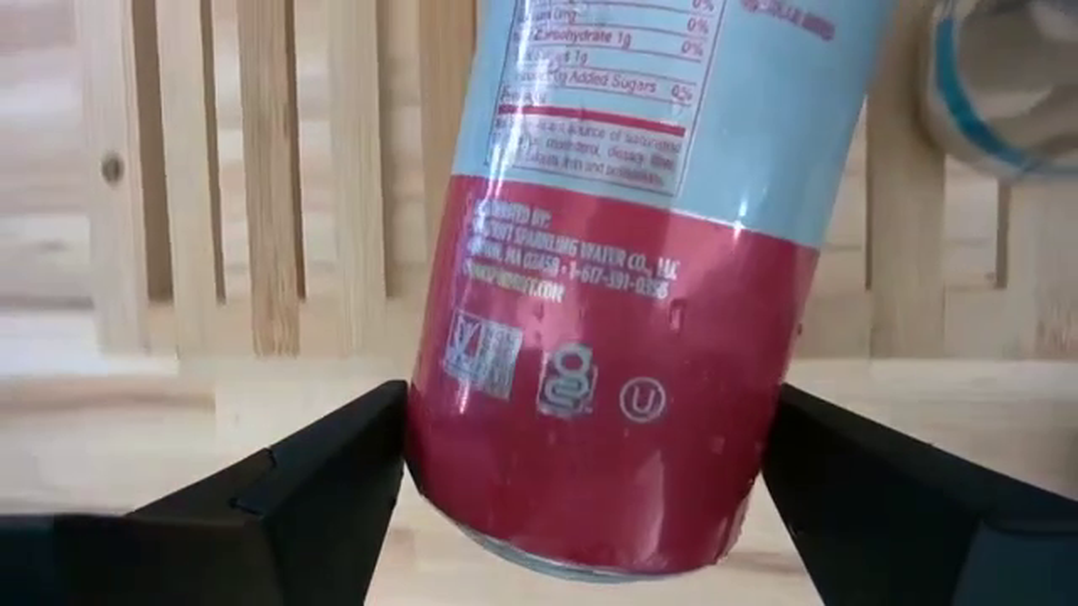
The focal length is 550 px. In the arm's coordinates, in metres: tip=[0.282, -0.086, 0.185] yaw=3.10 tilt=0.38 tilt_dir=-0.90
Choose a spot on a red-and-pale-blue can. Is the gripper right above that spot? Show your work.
Red-and-pale-blue can: pixel (632, 288)
Going straight down, the gripper lands at: (585, 397)
Offset right in the picture ~ 0.011 m
Offset up in the picture ~ 0.023 m
Picture right, in the arm's axes = (cos(yaw), sin(yaw)) = (cos(3.10), sin(3.10)) = (-0.999, 0.042)
Picture up, in the arm's axes = (-sin(yaw), cos(yaw)) = (-0.042, -0.999)
Move = offset right * picture right + offset up * picture up = 0.011 * (-0.999, 0.042) + 0.023 * (-0.042, -0.999) = (-0.012, -0.023) m
New position = tip + move = (0.282, -0.086) + (-0.012, -0.023) = (0.270, -0.109) m
Distance to move = sqrt((-0.012)**2 + (-0.023)**2) = 0.026 m
Lined up (within 0.02 m)? 0.026 >= 0.02, so no
